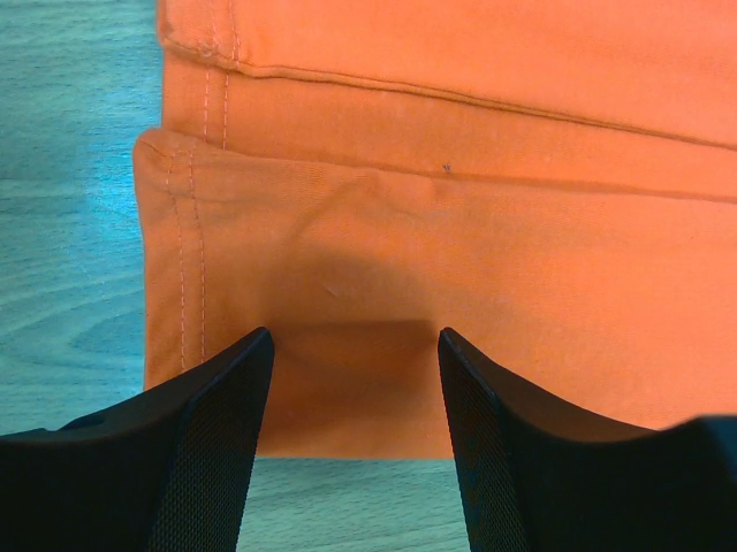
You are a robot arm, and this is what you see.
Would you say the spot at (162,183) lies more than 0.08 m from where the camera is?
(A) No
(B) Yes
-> (B)
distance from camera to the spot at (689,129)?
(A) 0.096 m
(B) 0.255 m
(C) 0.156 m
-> (C)
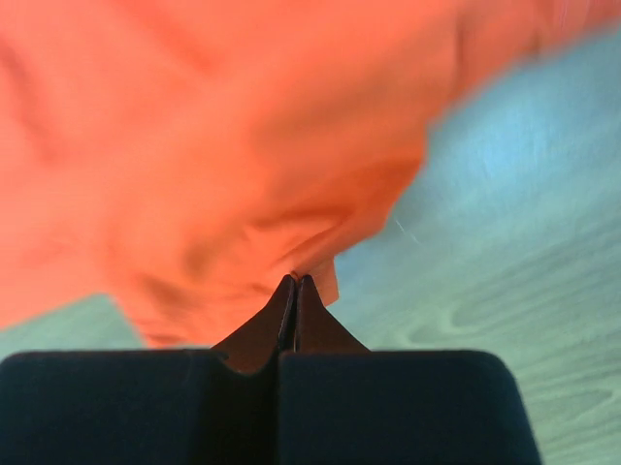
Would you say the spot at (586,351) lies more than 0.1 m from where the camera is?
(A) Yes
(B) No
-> (A)
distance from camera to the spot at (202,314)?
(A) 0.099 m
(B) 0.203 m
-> (B)
